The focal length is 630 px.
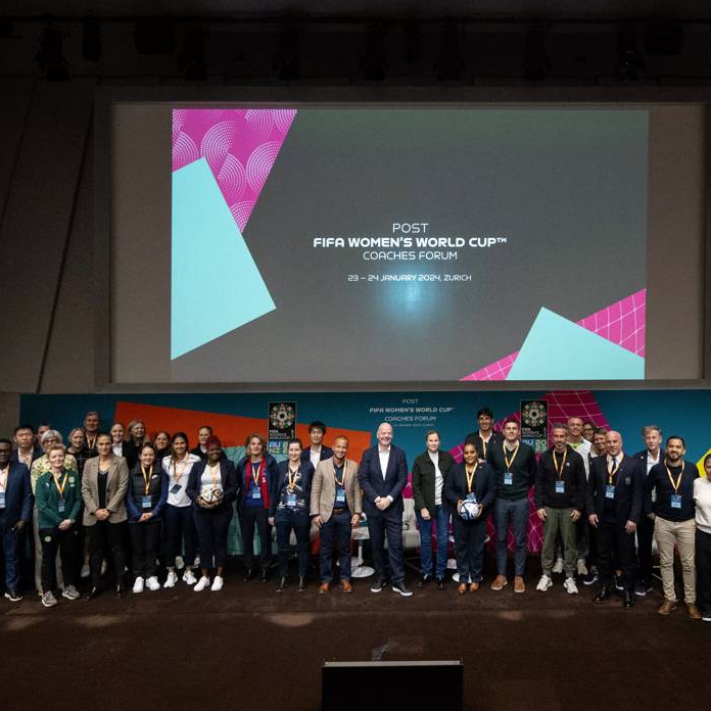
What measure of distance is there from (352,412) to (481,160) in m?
2.72

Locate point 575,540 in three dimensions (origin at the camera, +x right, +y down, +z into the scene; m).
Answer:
(1.95, 1.64, 5.57)

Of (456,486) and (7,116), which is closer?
(456,486)

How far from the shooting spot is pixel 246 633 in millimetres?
4681

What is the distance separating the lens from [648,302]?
18.5ft

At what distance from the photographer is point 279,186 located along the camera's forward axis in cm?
563

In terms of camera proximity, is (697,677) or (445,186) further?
(445,186)

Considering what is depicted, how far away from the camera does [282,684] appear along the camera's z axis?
3975 millimetres

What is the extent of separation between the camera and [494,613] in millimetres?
4999

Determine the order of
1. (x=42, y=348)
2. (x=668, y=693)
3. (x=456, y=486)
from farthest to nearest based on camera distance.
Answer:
1. (x=42, y=348)
2. (x=456, y=486)
3. (x=668, y=693)

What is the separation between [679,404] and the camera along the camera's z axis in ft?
21.1

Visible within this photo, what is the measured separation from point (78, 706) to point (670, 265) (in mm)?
5680

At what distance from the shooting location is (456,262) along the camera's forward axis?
564 cm

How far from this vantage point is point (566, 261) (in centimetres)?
564

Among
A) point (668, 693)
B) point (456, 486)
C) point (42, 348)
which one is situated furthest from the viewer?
point (42, 348)

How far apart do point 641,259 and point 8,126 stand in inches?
258

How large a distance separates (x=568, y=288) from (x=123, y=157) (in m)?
4.15

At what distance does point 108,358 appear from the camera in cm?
562

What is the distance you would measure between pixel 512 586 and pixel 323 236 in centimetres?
355

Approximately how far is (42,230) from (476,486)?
5.11m

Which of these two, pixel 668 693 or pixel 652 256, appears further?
pixel 652 256

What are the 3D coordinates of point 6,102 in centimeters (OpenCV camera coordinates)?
(-373, -270, 672)

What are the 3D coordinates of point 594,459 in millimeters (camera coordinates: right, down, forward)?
(2086, 907, 5492)
